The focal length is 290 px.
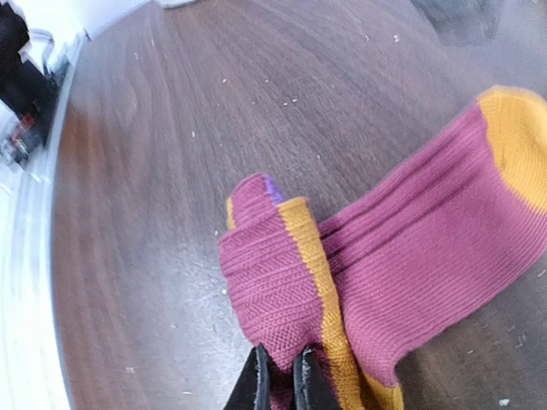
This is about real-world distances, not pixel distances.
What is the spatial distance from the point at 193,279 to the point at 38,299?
13.2 cm

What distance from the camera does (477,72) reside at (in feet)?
0.465

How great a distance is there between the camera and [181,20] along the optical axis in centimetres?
26.1

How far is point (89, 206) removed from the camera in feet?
0.552

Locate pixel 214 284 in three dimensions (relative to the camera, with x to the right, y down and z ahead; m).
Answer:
(-0.029, 0.037, 0.125)

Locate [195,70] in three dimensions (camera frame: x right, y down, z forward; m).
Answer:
(-0.064, -0.103, 0.203)

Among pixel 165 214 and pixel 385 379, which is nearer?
pixel 385 379

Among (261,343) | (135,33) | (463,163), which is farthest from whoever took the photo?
(135,33)

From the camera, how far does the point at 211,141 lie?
16.3 centimetres

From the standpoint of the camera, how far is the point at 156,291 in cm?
13.0

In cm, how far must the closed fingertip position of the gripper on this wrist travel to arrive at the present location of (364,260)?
4.8

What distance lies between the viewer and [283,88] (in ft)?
0.553

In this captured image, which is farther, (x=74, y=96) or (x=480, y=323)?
(x=74, y=96)

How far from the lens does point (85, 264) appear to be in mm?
148

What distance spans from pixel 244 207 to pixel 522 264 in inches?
4.56

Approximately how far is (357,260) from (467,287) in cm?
4.6

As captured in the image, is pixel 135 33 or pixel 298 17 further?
pixel 135 33

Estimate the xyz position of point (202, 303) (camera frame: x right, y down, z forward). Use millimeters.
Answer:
(-34, 45, 122)

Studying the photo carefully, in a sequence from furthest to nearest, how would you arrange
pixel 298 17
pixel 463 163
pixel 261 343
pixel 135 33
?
pixel 135 33 → pixel 298 17 → pixel 463 163 → pixel 261 343

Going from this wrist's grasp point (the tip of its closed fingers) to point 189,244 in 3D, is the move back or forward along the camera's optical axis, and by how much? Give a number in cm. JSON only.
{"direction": "forward", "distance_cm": 4.5}

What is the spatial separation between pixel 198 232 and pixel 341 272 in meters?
0.071

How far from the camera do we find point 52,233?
0.169 metres

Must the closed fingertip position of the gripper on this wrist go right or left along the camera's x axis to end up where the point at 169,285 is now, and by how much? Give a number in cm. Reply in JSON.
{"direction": "left", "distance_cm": 5.4}

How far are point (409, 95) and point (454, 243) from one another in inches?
3.50

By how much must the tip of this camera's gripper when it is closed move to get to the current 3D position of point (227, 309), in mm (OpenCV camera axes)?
(-23, -8, 26)

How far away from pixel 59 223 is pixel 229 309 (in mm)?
152

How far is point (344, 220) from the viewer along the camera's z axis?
0.116 meters
